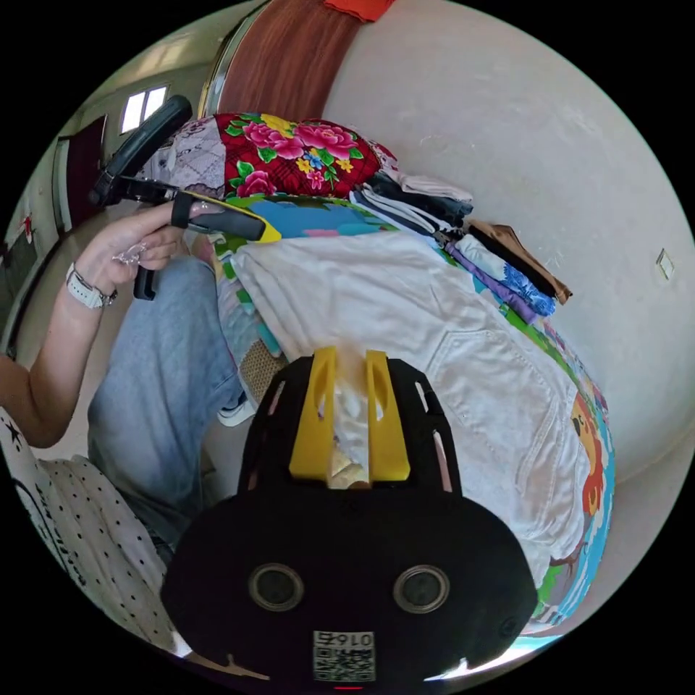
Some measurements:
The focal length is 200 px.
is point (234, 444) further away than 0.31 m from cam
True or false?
true
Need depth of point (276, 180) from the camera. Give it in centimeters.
Approximately 49.6 cm.
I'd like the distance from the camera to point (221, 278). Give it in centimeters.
Close to 28.8 cm.
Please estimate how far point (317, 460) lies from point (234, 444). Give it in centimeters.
Close to 82.3 cm.
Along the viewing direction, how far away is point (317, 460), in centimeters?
About 6.3 cm.
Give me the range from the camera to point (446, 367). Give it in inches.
Roughly 9.2 in from the viewpoint.
